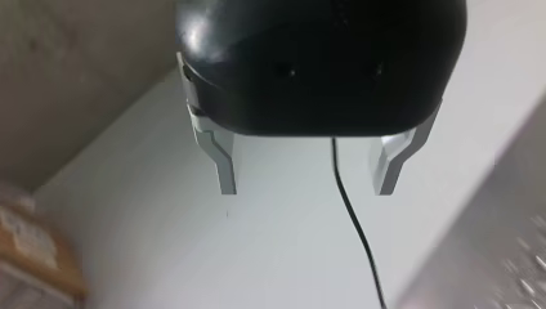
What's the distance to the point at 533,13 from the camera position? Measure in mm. 429 mm
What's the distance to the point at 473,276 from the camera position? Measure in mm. 275 mm
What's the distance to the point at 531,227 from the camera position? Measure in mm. 279 mm
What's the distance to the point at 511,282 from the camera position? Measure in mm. 262 mm
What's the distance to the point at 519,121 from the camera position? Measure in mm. 343 mm
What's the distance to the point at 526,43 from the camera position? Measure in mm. 403 mm
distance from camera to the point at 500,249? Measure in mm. 279 mm
